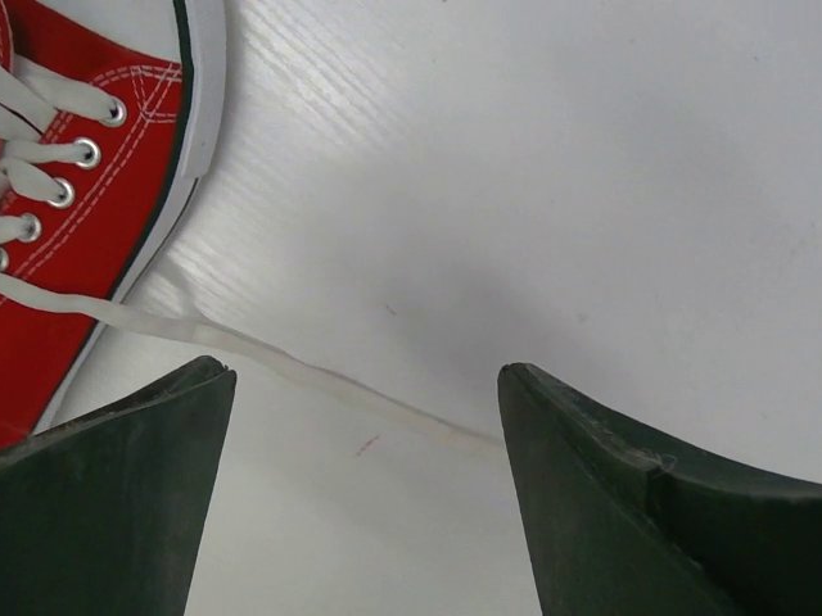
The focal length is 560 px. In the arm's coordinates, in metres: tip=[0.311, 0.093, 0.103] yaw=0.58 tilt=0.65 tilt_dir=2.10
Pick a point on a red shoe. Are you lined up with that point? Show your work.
Red shoe: pixel (53, 167)
Where the gripper would land, going straight down: (356, 298)
Offset right in the picture ≈ -0.101 m
Offset up in the picture ≈ 0.054 m
Picture right, in the arm's axes = (cos(yaw), sin(yaw)) = (cos(0.58), sin(0.58)) = (0.836, 0.548)
Picture up, in the arm's axes = (-sin(yaw), cos(yaw)) = (-0.548, 0.836)
Move = offset right × picture right + offset up × picture up = -0.101 × (0.836, 0.548) + 0.054 × (-0.548, 0.836) = (-0.114, -0.010) m
Goal = tip + move = (0.311, 0.093) + (-0.114, -0.010) = (0.197, 0.083) m
Length of the move = √((-0.114)² + (-0.010)²) = 0.114 m
Lined up (within 0.02 m)? 0.114 ≥ 0.02, so no
